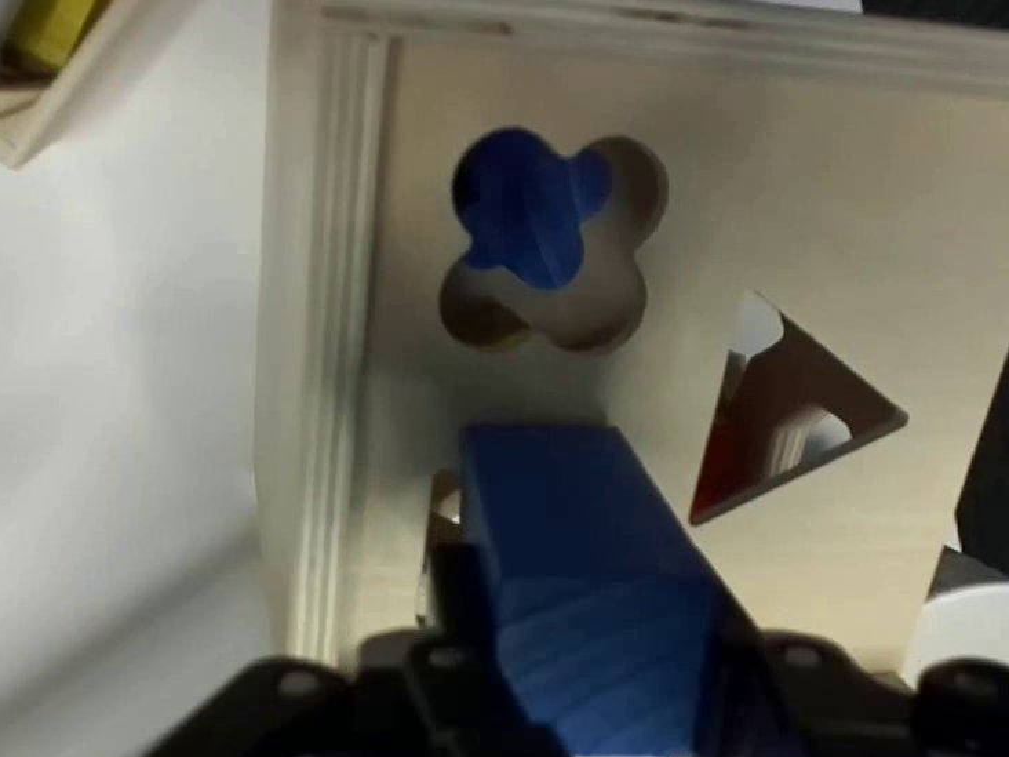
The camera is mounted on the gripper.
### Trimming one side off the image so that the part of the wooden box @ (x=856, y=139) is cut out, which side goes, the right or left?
right

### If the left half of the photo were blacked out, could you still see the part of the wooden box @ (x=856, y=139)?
yes

